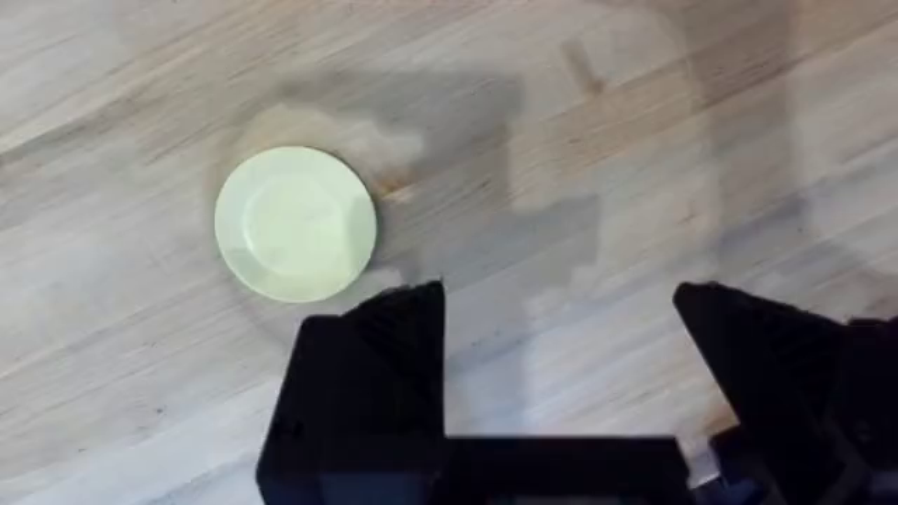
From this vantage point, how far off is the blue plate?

This photo doesn't show any blue plate.

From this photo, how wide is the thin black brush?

I don't see any thin black brush in this image.

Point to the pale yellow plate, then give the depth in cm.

column 296, row 226, 37.7 centimeters

